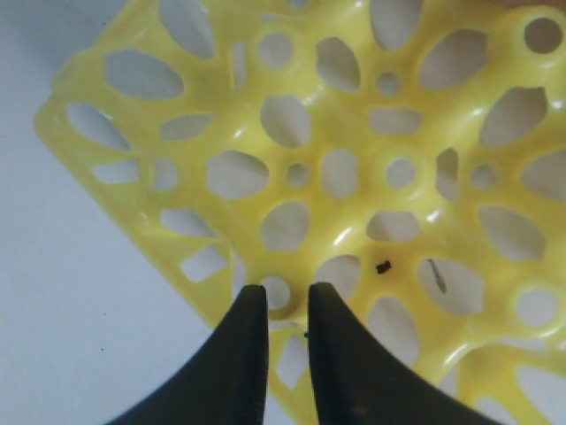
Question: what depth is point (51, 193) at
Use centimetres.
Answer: 19.0

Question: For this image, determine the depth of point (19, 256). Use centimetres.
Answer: 19.3

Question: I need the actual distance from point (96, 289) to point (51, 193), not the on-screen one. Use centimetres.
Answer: 4.6

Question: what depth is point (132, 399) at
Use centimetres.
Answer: 19.0

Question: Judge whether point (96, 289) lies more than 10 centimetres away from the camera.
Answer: yes

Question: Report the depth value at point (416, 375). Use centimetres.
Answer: 7.4

